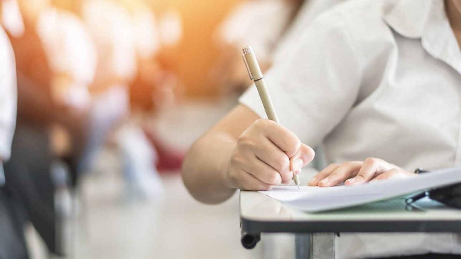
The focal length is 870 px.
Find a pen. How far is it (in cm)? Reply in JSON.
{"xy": [262, 89], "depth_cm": 77.9}
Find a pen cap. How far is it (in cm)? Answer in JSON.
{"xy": [252, 63], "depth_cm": 76.3}
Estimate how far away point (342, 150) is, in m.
0.950
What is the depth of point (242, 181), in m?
0.763
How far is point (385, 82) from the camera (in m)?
0.923
